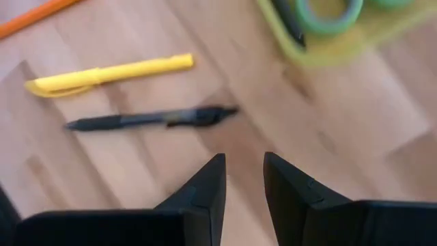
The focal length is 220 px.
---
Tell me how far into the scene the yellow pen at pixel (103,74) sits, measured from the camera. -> around 174 millimeters
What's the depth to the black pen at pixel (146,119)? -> around 172 millimeters
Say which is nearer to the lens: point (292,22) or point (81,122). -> point (292,22)
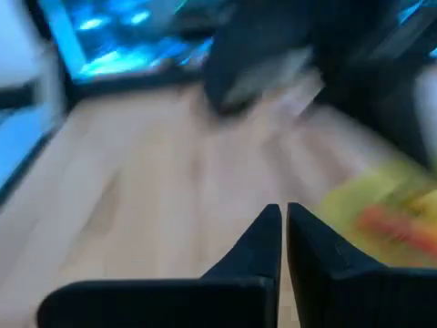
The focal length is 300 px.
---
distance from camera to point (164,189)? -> around 341 millimeters
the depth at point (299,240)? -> around 76 millimeters
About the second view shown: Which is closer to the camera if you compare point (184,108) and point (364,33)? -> point (364,33)
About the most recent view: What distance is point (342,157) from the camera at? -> around 339 millimeters
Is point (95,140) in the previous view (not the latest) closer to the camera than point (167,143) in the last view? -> yep
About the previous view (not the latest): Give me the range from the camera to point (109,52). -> around 177 millimeters
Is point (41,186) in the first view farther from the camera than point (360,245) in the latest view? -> nope
